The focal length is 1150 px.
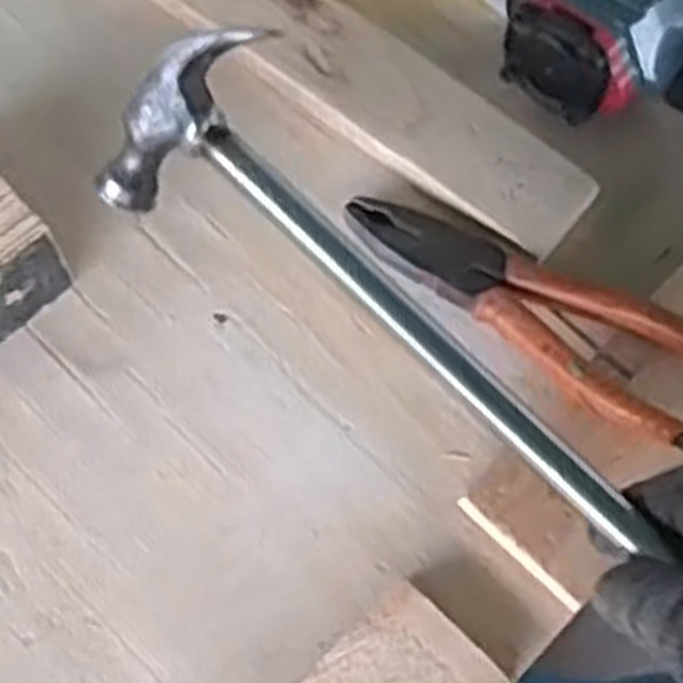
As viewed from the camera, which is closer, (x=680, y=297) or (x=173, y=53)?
(x=173, y=53)

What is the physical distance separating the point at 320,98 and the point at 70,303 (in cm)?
14.2

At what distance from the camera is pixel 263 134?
526mm

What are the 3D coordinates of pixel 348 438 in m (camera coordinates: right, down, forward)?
(0.003, 0.040, 0.473)

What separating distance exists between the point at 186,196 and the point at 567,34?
0.178 metres

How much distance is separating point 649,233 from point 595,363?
2.94 inches

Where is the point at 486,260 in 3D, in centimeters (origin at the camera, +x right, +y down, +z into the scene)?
(6.0, -3.4, 48.0)

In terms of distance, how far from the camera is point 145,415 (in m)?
0.477

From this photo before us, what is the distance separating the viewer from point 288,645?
44.5 centimetres

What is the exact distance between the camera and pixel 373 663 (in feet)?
1.412

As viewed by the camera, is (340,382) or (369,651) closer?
(369,651)

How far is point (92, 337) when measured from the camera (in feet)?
1.602

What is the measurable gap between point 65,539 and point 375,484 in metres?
0.125

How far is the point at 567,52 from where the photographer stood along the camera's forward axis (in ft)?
1.579

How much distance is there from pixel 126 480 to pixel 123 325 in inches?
2.67

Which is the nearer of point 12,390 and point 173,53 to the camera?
point 173,53

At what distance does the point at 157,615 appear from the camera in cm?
44.8

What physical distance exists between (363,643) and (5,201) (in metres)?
0.220

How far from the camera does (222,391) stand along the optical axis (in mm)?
482

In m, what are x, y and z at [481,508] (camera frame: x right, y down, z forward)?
(0.055, 0.065, 0.451)

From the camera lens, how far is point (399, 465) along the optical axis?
0.470 m
